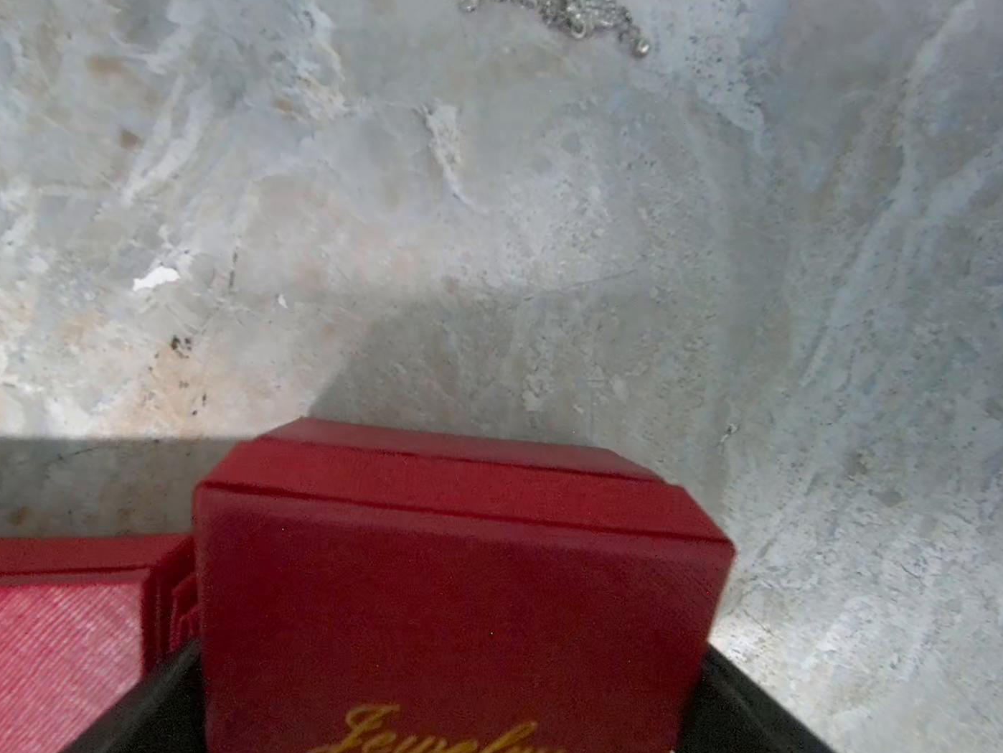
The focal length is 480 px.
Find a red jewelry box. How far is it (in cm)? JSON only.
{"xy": [460, 599], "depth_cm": 7.8}
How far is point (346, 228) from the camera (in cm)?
12.3
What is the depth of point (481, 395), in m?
0.126
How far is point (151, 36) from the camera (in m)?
0.118
